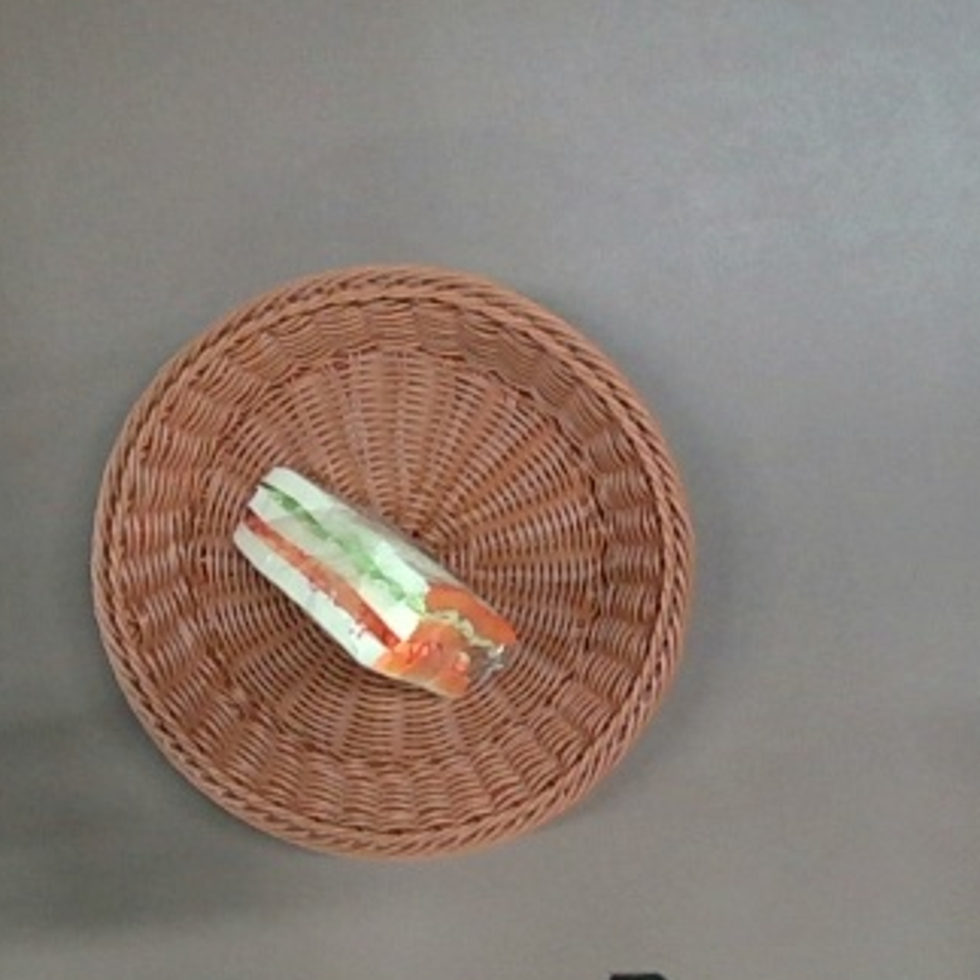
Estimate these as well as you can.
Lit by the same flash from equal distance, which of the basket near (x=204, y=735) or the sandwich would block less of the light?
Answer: the sandwich
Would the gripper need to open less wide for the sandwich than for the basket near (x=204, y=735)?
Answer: yes
